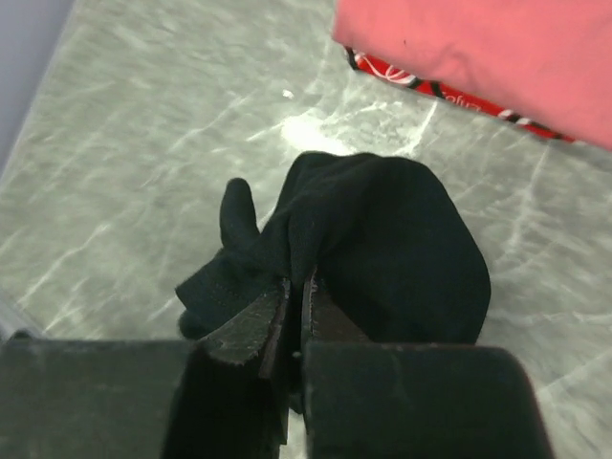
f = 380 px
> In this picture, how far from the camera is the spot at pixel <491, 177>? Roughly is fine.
0.34 meters
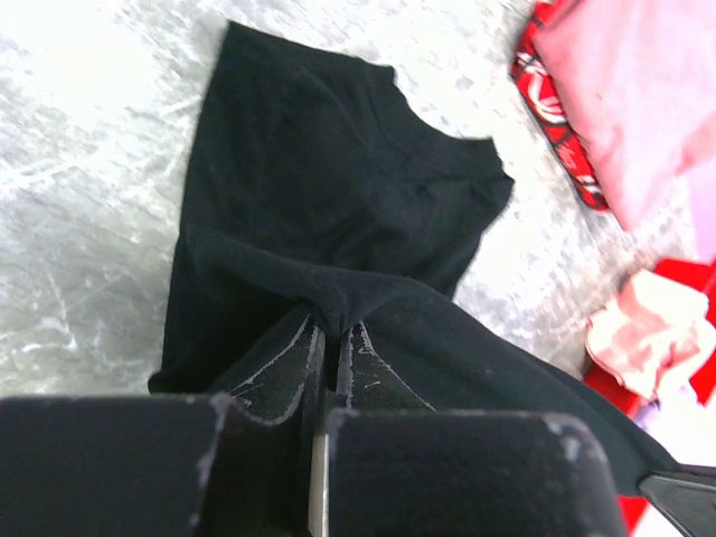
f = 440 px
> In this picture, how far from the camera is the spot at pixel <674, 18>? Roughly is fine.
0.38 meters
